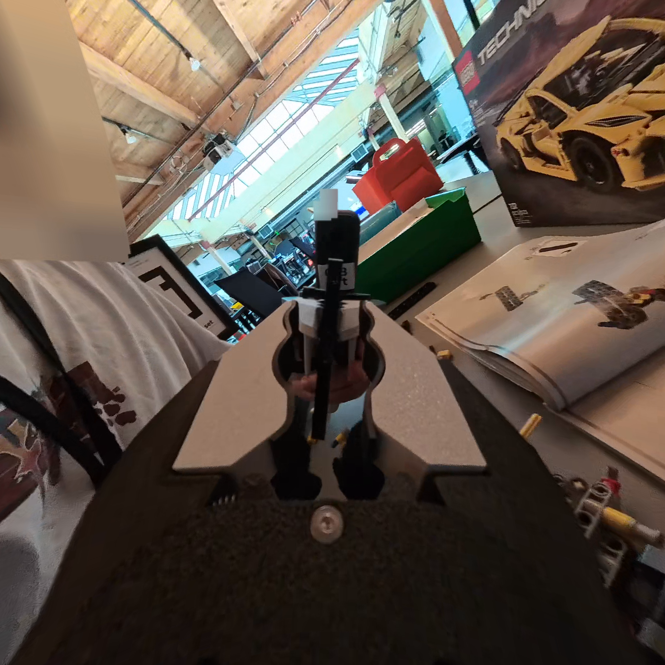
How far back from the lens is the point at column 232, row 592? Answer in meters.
Roughly 0.042 m.

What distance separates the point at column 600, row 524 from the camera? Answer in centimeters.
The point at column 600, row 524 sits about 12.0 cm away.

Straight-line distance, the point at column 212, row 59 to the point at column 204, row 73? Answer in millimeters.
It's about 203 mm.

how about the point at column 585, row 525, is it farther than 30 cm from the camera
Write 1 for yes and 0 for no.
0

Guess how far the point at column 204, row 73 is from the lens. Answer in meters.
Maybe 3.685 m.

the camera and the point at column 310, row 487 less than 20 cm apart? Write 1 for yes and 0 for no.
0

